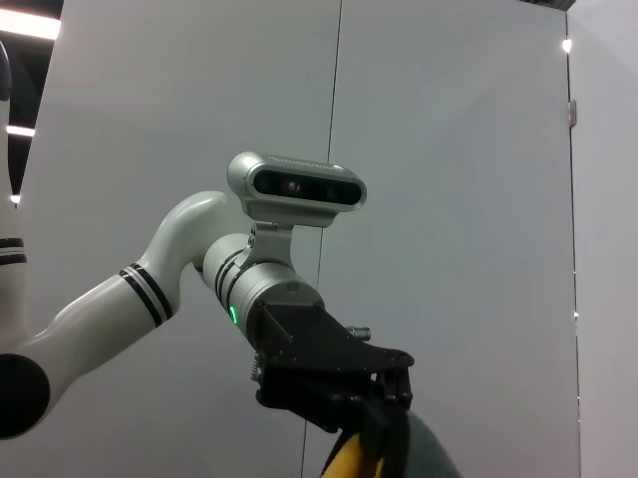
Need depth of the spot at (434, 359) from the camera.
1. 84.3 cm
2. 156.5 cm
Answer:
1
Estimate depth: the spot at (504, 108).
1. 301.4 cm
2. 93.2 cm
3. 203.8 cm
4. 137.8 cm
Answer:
2
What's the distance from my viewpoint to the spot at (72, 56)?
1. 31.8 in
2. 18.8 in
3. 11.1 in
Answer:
1
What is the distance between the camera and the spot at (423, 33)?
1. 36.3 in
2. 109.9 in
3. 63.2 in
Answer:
1
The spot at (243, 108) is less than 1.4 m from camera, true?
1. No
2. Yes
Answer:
2
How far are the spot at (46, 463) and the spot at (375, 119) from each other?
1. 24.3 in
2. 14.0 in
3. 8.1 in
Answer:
1
